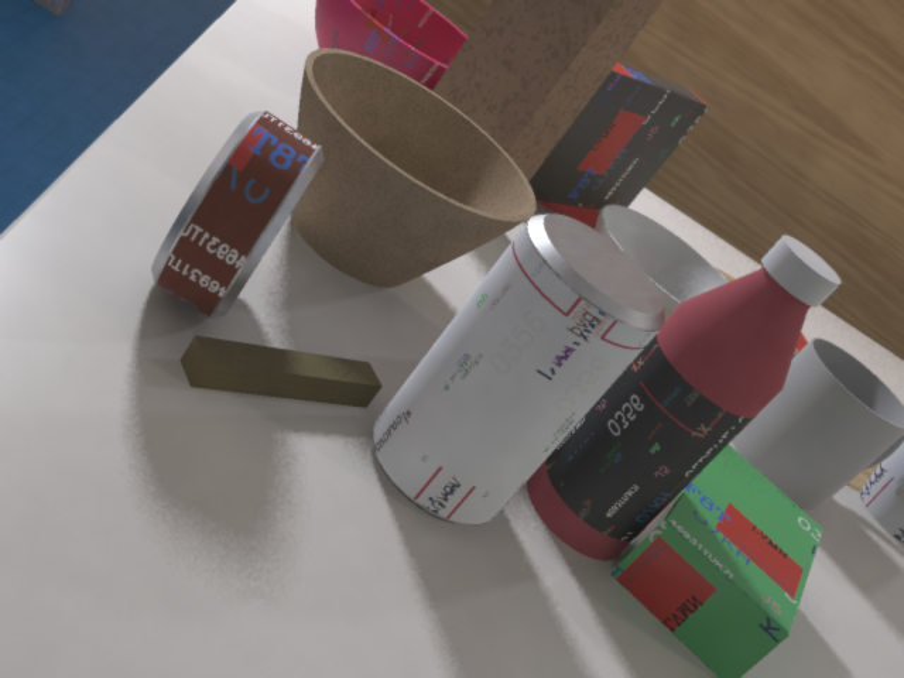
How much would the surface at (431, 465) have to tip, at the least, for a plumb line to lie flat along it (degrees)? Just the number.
0
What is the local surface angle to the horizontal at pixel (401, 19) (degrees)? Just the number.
76
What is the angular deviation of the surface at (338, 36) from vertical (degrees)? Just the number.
21
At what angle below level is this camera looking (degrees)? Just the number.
26
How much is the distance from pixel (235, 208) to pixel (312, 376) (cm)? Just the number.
8
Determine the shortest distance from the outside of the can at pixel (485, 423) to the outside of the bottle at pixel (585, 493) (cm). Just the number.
2
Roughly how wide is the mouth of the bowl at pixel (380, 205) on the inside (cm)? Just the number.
13
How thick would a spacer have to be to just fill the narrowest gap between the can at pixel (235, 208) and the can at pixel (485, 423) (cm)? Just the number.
8
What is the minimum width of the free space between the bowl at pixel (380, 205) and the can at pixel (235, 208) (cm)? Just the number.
3
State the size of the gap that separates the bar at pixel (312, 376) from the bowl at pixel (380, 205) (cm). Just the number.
8
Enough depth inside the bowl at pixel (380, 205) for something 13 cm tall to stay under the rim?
No.
